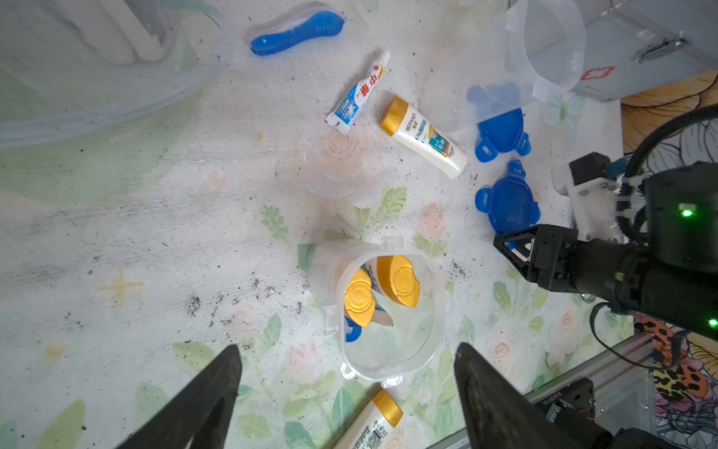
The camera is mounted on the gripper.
Query: Camera-to-blue four-tabbed lid @ (507, 202) range?
a: 21.0 cm
b: 37.5 cm
c: 11.7 cm
Result: b
Query: Camera distance of the point at (281, 123)?
a: 17.6 cm
b: 26.9 cm
Result: b
Query: How long would a straight line from the point at (572, 70) to the point at (628, 233) be?
a: 16.8 cm
b: 26.2 cm
c: 10.8 cm
d: 40.8 cm
Result: a
Query: Depth check: is the point at (630, 241) in front of the point at (572, 70) from the camera's point of view?
a: Yes
b: No
Result: b
Query: Straight-line distance, the blue four-tabbed lid @ (507, 202) to the point at (108, 284)?
a: 27.2 cm
b: 47.8 cm
Result: b
Query: How long would a straight line from the point at (366, 51) to the point at (87, 418) be?
a: 17.9 cm
b: 27.9 cm
c: 43.4 cm
Result: c
Query: Estimate the camera's range to the point at (108, 284).
a: 22.0 cm
b: 44.5 cm
Result: a
